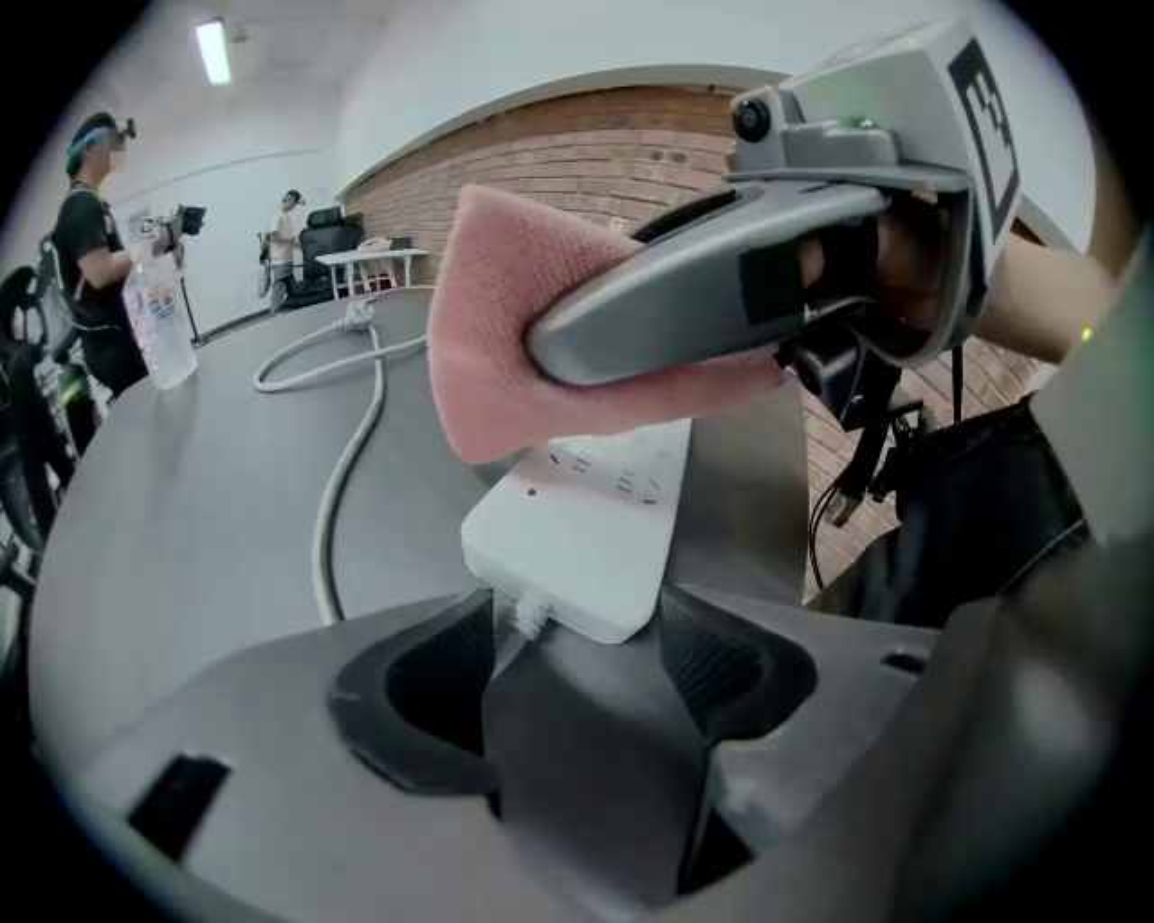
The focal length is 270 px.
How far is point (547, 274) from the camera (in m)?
0.086
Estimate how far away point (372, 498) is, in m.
0.134
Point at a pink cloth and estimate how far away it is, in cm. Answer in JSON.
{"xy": [514, 255], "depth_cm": 7.8}
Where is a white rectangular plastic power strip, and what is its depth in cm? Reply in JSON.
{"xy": [570, 534], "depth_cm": 11.2}
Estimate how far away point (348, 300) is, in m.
0.405
